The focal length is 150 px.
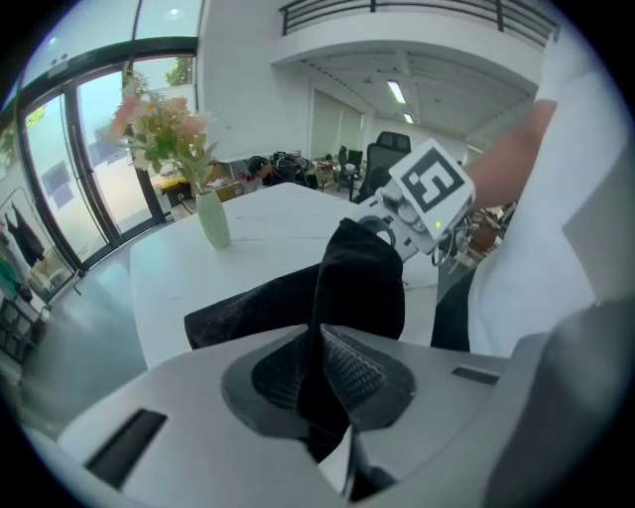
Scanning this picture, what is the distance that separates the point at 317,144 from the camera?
3.385m

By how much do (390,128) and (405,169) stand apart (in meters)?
5.996

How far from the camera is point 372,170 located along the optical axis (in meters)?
1.387

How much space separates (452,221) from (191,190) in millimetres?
2542

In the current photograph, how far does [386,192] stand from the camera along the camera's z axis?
16.3 centimetres

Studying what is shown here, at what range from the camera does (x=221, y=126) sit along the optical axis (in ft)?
5.306

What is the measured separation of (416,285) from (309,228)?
0.962 feet

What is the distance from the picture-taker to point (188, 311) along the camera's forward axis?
19.2 centimetres

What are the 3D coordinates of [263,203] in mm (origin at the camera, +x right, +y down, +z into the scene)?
(-189, -170, 504)

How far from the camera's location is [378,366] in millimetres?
64

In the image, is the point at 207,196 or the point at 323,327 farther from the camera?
the point at 207,196

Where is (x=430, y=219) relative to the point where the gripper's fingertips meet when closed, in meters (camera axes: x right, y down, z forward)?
(0.110, -0.087, 0.022)

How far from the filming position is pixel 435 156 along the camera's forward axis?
11.6 cm

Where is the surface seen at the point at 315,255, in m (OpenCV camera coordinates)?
(-0.004, 0.008, 0.323)

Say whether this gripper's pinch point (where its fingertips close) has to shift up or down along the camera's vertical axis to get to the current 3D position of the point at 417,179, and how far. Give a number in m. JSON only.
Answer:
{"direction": "up", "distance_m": 0.132}

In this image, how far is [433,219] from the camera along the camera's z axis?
13.0cm

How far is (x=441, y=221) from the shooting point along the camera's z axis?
12.4cm

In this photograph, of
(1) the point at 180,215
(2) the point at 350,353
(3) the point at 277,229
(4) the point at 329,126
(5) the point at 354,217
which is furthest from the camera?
(4) the point at 329,126

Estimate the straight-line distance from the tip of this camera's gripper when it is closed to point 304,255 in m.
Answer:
0.218

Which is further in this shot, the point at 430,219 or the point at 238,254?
the point at 238,254

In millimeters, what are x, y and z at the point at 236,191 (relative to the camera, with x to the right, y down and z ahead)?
(-1005, -751, 1683)

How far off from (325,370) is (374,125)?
6.350 m

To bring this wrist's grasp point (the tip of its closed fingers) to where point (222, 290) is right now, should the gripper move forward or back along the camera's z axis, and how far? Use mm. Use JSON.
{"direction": "forward", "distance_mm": 124}

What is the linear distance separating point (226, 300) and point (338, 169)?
445.4 cm

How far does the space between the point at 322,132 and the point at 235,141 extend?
96.54 inches

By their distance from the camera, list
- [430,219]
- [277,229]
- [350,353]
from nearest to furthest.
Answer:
[350,353] < [430,219] < [277,229]

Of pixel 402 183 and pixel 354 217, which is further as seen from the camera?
pixel 354 217
